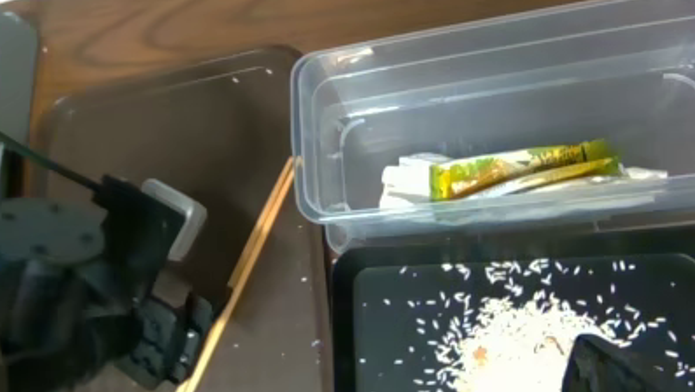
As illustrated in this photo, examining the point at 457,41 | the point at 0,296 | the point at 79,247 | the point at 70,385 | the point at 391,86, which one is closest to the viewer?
the point at 0,296

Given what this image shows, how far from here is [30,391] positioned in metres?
0.277

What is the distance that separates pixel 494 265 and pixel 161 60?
1.256ft

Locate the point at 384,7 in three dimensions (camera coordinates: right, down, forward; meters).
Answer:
(0.034, -0.179, 0.542)

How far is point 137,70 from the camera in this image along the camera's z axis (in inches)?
22.72

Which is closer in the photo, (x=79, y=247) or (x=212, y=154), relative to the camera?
(x=79, y=247)

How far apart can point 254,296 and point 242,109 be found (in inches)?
7.06

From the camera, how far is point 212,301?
486mm

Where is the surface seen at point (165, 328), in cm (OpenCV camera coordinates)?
(-11.7, 8.5, 35.7)

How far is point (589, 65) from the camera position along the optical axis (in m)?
0.471

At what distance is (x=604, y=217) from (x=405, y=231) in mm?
144

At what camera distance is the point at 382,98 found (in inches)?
19.33

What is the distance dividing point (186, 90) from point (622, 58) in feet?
1.263

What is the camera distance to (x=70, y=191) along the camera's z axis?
1.791ft

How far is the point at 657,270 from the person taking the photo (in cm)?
43.1

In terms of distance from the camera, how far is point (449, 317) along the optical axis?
0.448m

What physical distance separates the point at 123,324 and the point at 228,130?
0.781ft

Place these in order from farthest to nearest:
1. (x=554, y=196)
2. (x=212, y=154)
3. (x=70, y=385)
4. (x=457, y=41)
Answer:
(x=212, y=154) → (x=457, y=41) → (x=554, y=196) → (x=70, y=385)

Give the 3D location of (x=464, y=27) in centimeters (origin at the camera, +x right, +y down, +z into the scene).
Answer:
(8.4, -12.3, 42.0)

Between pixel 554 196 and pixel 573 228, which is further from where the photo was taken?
pixel 573 228

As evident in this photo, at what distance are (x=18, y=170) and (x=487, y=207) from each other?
1.542 ft

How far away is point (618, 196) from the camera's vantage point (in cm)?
39.9

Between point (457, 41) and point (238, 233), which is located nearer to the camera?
point (457, 41)
